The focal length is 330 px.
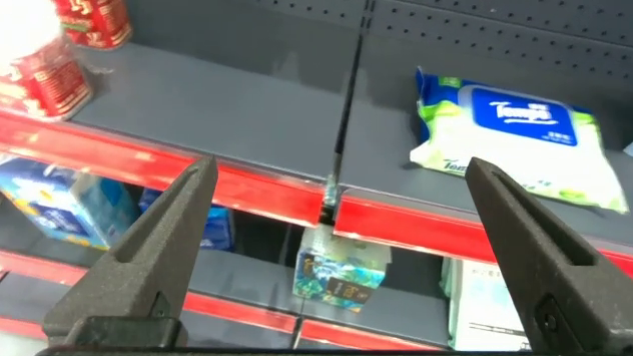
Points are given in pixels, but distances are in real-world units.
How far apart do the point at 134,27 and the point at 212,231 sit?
38.7cm

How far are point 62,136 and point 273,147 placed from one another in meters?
0.20

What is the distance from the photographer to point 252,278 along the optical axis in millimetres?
690

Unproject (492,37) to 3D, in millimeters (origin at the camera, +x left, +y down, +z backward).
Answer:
(-254, -203, -470)

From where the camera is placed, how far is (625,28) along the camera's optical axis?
1.417 ft

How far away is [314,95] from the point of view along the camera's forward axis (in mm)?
378

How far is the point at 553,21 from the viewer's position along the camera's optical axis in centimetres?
44.1

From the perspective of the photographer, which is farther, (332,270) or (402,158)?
(332,270)

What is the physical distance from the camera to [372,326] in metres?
0.66

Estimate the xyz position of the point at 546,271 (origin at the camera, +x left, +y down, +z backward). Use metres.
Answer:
(-0.056, 0.023, -0.080)

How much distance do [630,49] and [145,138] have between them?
2.052 ft

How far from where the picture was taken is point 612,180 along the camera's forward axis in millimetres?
293

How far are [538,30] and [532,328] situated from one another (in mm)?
507

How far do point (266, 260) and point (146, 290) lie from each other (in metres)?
0.67

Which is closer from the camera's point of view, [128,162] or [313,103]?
[128,162]

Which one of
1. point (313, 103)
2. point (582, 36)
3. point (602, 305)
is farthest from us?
point (582, 36)

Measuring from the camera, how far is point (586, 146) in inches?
12.00

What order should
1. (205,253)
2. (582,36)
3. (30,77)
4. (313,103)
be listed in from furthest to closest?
(205,253), (582,36), (313,103), (30,77)

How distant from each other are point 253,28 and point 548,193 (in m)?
0.41

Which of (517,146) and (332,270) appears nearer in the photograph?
(517,146)

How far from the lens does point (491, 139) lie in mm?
298

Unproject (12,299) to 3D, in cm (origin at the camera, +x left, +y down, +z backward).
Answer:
(91.6, 36.6, -97.4)

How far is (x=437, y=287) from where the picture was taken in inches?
29.10
